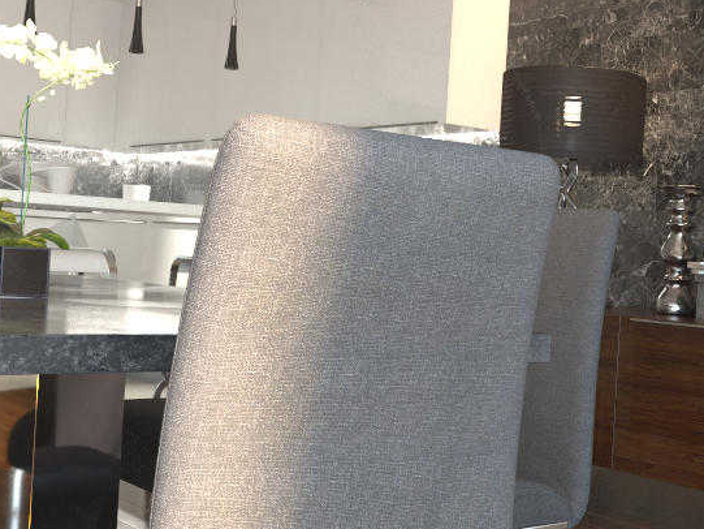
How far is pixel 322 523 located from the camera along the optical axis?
1014mm

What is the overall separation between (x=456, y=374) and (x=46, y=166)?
12.5 ft

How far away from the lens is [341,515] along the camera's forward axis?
103 cm

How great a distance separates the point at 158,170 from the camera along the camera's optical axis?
8431 millimetres

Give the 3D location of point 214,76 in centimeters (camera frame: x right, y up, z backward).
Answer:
(-83, 115, -711)

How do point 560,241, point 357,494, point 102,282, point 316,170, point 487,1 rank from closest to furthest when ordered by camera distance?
point 316,170
point 357,494
point 560,241
point 102,282
point 487,1

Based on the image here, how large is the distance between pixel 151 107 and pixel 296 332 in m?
7.04

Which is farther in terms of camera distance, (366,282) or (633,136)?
(633,136)

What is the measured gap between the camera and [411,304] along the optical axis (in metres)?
1.03

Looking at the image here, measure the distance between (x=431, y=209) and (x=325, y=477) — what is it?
0.25 m

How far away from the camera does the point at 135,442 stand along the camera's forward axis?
7.84ft

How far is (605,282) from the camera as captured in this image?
79.7 inches

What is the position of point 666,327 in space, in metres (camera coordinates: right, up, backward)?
(1.05, -0.21, -3.73)

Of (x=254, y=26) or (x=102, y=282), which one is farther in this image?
(x=254, y=26)

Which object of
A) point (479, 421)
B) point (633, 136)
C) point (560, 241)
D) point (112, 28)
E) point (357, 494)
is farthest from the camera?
point (112, 28)

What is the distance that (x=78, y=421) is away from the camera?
5.16 ft

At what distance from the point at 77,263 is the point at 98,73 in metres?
1.85

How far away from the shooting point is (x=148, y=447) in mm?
2338

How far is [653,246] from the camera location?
4673 mm

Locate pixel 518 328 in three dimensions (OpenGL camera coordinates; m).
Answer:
(0.16, -0.06, -1.12)

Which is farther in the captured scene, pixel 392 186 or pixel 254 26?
pixel 254 26

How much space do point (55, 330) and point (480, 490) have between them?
0.47 meters

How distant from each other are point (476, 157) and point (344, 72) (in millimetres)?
5016
